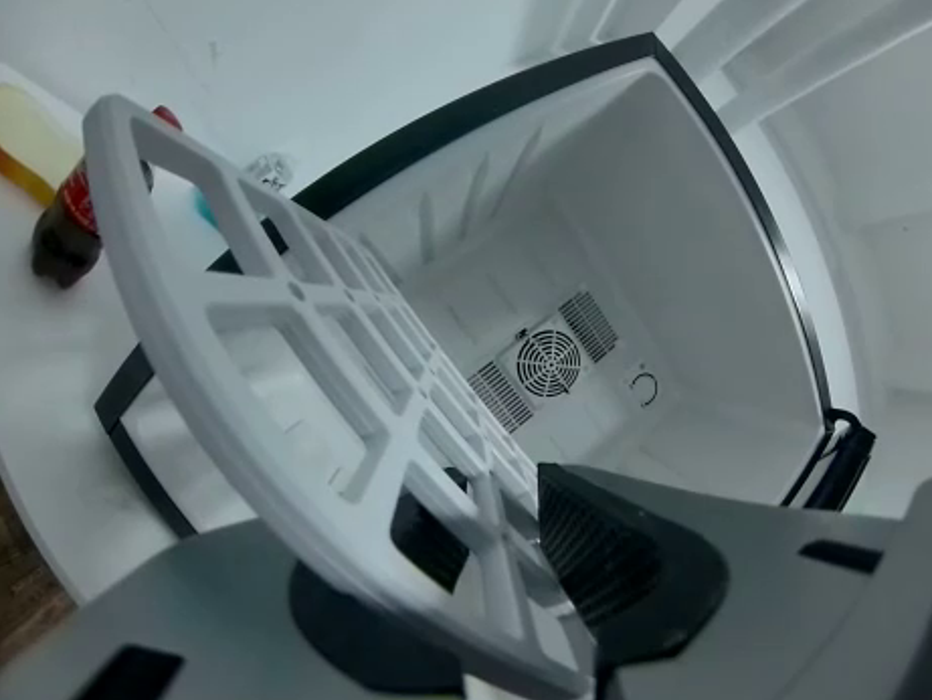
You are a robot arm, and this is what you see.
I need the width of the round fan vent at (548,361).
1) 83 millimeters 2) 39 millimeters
1
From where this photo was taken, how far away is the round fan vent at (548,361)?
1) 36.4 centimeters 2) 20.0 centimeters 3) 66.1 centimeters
1
